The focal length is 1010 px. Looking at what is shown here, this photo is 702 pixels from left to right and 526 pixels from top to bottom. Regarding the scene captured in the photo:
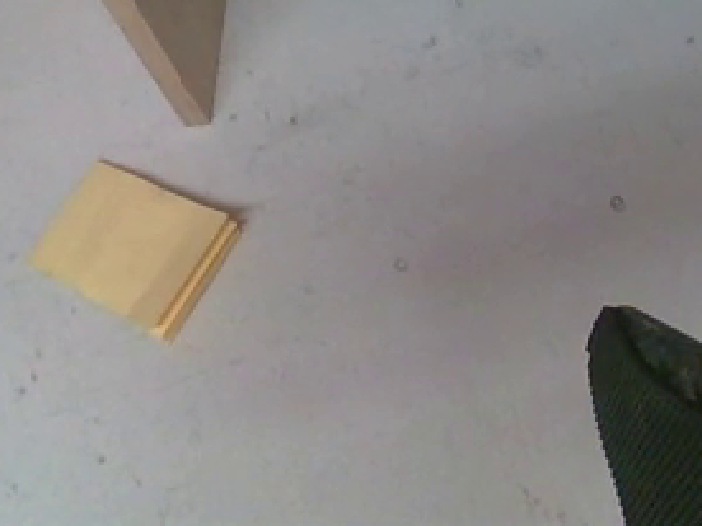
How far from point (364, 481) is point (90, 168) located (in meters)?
0.171

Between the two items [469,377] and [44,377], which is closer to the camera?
[469,377]

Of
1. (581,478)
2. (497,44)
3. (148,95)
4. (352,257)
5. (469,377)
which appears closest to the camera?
(581,478)

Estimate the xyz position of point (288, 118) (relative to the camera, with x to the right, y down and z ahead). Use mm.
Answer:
(-25, -58, 397)

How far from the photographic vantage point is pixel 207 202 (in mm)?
388

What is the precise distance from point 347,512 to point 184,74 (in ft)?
0.558

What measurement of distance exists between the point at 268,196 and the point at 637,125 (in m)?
0.137

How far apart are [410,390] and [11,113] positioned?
21.8 cm

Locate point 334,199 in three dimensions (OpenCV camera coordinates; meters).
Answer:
(-0.007, -0.024, 0.377)

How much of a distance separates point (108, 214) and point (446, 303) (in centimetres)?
13.8

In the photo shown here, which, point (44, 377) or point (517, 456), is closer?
point (517, 456)

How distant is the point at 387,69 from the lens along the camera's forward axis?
1.300ft

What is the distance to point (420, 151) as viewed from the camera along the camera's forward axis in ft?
1.237

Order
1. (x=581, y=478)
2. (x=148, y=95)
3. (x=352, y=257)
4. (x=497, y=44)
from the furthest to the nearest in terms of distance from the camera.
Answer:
(x=148, y=95), (x=497, y=44), (x=352, y=257), (x=581, y=478)

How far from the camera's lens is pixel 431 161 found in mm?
375

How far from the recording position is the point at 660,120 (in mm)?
362

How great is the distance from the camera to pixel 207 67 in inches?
15.80

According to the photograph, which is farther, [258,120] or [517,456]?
[258,120]

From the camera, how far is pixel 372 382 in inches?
13.55

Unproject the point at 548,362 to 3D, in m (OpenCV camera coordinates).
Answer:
(0.064, 0.032, 0.334)

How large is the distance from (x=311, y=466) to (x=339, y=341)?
4.4 centimetres

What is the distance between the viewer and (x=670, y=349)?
0.416 ft

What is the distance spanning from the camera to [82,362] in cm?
37.0
